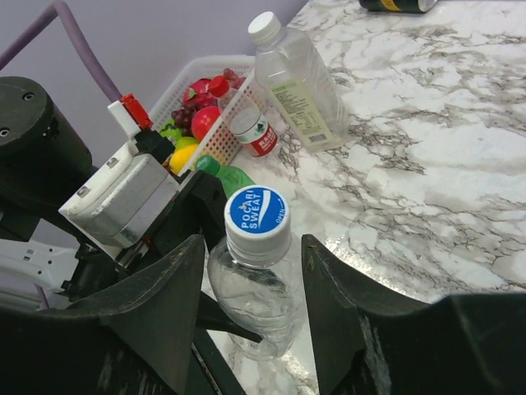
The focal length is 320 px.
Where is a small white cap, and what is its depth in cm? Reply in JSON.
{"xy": [265, 26], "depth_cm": 39.4}
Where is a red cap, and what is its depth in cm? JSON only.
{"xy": [218, 86], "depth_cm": 49.1}
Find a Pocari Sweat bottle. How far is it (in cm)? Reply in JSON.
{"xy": [255, 265], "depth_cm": 15.8}
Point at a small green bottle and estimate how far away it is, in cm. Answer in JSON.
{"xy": [234, 178], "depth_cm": 46.7}
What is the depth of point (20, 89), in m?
0.191
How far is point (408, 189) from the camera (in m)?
0.437
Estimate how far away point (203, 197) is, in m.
0.216
